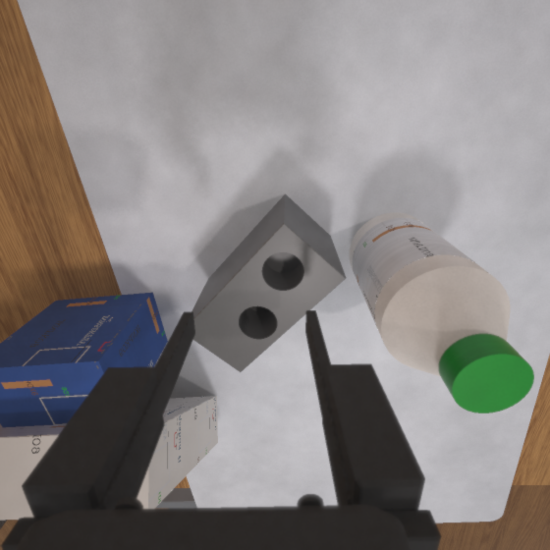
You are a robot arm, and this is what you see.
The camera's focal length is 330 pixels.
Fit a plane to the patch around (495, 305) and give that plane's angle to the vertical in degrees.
33

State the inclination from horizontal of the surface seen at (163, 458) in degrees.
90

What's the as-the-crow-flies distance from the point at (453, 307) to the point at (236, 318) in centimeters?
12

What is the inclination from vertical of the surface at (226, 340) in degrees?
90

